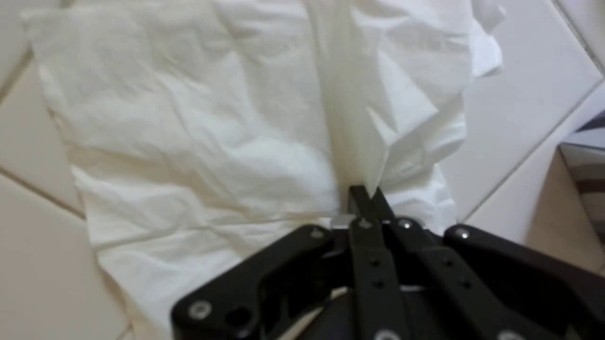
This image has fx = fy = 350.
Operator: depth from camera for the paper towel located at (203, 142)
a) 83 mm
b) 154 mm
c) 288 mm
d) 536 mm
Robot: b
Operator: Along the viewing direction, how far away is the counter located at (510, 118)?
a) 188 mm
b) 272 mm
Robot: a
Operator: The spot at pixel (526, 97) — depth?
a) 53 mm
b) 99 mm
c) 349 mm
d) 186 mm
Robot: d
